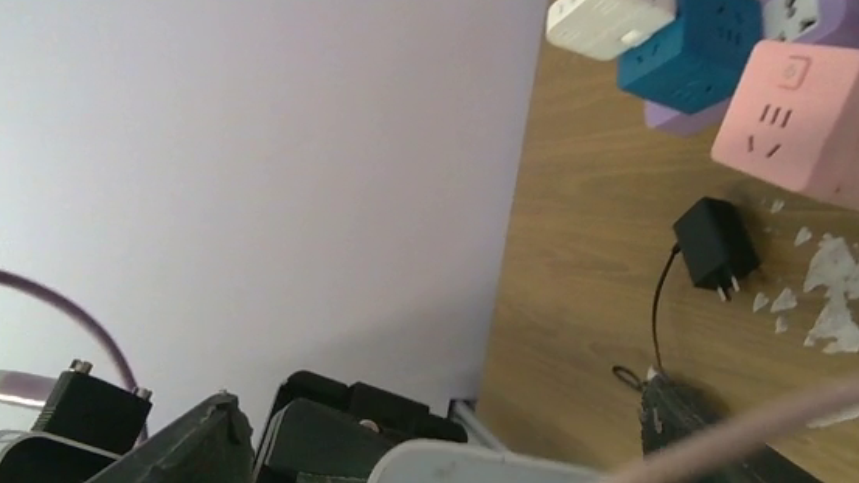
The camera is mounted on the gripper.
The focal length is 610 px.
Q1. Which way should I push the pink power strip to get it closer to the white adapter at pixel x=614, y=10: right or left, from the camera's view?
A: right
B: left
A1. B: left

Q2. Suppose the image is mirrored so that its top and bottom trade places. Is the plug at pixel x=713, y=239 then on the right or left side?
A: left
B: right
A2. B: right

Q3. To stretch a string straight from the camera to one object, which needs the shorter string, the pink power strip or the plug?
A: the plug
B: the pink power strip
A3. B: the pink power strip

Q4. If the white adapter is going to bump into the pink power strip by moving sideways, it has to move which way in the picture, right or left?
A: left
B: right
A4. B: right

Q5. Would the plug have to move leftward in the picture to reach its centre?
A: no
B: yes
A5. B: yes

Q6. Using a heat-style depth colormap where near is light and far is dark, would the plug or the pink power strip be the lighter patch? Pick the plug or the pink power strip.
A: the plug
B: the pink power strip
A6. B: the pink power strip

